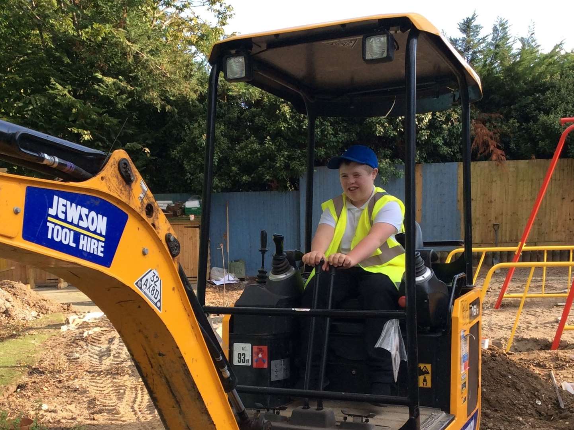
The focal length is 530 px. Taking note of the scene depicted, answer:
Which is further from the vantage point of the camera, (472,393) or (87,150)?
(472,393)

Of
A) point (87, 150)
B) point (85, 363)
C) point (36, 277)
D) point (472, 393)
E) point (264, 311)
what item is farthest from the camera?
point (36, 277)

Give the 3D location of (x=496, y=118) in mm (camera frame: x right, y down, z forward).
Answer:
(5895, -2737, 15050)

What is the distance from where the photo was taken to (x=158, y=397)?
2.00m

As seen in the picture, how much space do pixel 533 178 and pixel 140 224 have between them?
534 inches

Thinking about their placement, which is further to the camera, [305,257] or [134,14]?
[134,14]

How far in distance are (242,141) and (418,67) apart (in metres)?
11.2

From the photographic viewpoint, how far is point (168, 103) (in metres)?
14.6

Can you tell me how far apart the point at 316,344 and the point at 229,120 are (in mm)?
12201

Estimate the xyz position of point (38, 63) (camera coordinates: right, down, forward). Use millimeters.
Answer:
(-6641, -4056, 14052)

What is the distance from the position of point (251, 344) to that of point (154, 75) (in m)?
12.3

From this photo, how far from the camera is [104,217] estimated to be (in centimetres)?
158

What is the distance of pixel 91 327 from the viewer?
802 centimetres

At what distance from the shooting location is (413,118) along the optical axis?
2531 millimetres

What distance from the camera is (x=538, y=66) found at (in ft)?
50.5

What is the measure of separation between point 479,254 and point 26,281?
11242 mm

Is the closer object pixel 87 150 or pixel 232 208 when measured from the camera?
pixel 87 150

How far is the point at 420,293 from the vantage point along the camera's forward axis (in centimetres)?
291

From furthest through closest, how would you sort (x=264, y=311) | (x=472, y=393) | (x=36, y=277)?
(x=36, y=277)
(x=472, y=393)
(x=264, y=311)

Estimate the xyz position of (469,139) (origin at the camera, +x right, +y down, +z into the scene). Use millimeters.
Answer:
(1284, -531, 3748)

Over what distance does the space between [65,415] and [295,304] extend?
2.75 m

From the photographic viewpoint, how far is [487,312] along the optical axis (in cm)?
845

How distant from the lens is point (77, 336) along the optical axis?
24.7ft
